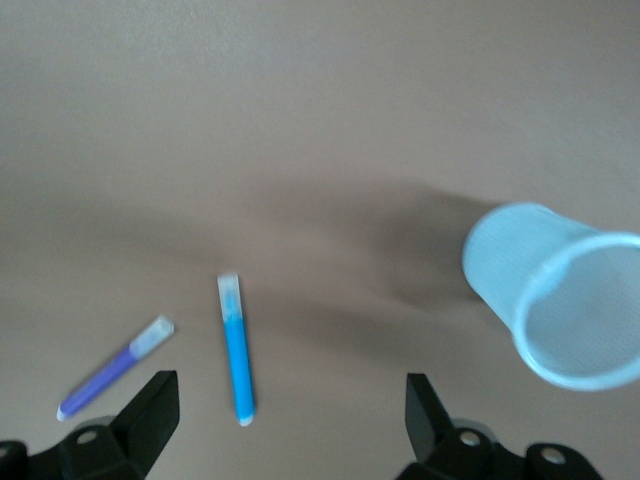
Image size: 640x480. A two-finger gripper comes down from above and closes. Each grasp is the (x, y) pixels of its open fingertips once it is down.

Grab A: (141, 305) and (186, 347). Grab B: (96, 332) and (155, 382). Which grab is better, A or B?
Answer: B

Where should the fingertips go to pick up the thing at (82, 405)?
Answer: [[98, 353], [132, 382]]

